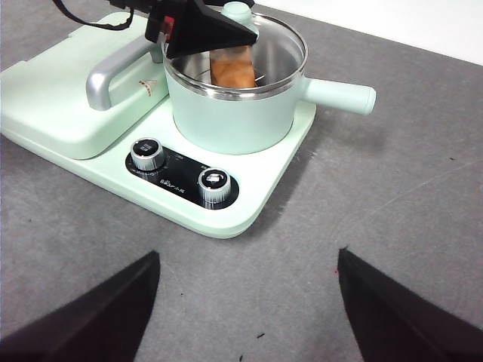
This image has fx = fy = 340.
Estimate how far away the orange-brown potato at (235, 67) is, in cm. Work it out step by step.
True size ≈ 4.7 cm
Edges: (210, 67), (253, 67)
Size in pixels = 253 − 210 = 43 px
Distance = focal length × true size / size in pixels = 340 × 4.7 / 43 = 37.2 cm
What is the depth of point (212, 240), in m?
0.385
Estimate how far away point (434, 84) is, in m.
0.599
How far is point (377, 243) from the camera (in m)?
0.393
